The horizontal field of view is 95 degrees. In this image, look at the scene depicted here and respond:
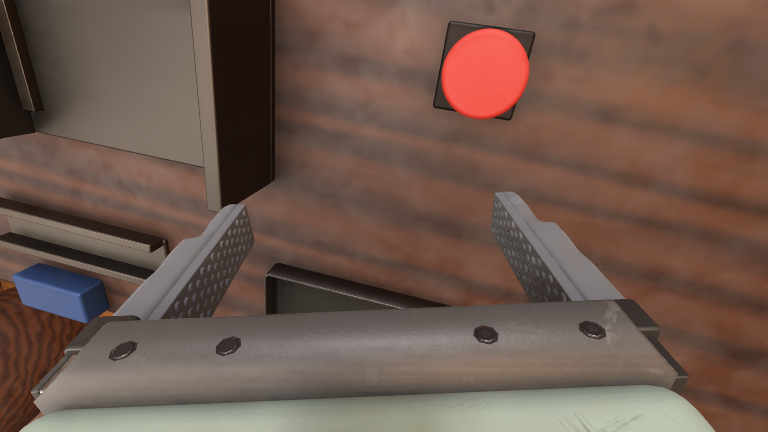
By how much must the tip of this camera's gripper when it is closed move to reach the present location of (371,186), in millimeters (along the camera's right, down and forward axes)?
(-7, -31, 205)

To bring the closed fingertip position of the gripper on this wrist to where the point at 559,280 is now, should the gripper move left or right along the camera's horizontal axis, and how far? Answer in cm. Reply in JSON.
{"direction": "right", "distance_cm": 5.7}

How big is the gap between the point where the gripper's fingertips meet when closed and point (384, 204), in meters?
0.211

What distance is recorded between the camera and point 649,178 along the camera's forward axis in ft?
1.013

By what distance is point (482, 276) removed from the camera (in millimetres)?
383

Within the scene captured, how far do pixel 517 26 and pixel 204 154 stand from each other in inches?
10.74

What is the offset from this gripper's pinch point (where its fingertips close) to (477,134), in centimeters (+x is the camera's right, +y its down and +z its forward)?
(9.2, -7.5, 16.2)

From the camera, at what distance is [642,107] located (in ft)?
0.949

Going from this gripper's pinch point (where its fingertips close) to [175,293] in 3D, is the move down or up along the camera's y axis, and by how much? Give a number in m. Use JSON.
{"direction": "down", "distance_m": 0.022}

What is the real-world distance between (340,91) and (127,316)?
11.26 inches

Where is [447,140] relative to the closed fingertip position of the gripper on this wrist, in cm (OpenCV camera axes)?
(6.6, -7.2, 17.0)

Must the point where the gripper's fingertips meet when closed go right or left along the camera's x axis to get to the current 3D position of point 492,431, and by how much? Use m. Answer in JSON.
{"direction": "right", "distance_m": 0.022}

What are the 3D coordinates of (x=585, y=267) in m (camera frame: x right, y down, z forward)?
(0.061, 0.015, 0.107)

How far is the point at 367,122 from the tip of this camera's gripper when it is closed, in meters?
0.202

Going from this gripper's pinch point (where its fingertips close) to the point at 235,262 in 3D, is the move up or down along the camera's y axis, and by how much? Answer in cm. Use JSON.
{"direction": "down", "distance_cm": 1.8}

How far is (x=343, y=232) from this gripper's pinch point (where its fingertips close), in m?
0.239

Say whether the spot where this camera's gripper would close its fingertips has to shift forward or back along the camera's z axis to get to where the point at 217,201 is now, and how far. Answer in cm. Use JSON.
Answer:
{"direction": "forward", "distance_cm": 13.8}

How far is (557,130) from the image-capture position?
0.310 meters

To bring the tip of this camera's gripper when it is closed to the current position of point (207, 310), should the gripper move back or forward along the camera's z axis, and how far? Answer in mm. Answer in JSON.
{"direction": "back", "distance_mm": 42}

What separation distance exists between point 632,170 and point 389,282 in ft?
0.859
